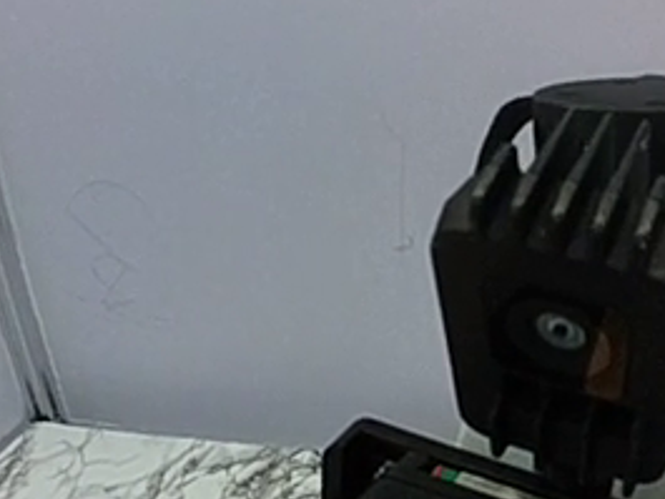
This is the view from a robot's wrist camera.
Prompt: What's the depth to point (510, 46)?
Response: about 62.5 cm

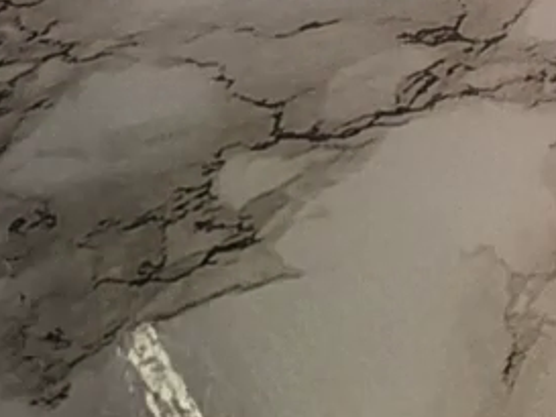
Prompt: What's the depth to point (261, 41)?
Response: about 13.4 cm

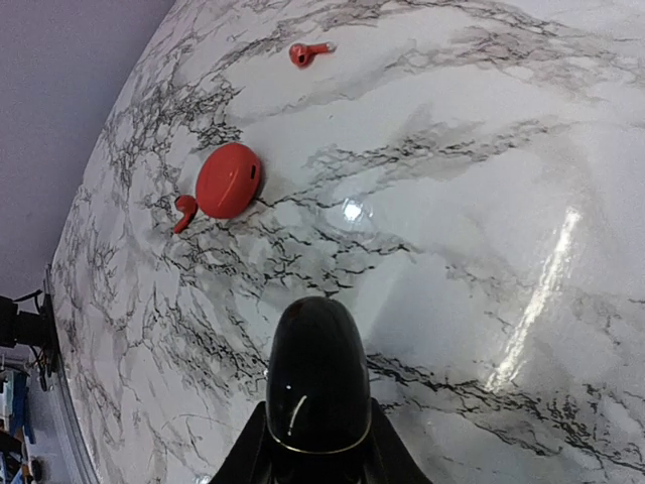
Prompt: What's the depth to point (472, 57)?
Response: about 13.9 cm

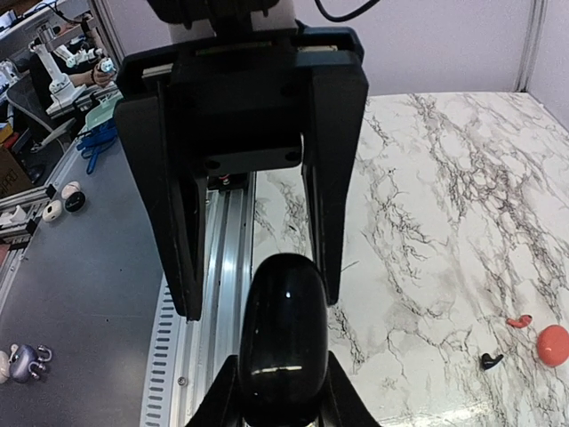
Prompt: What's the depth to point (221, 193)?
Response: about 49.4 cm

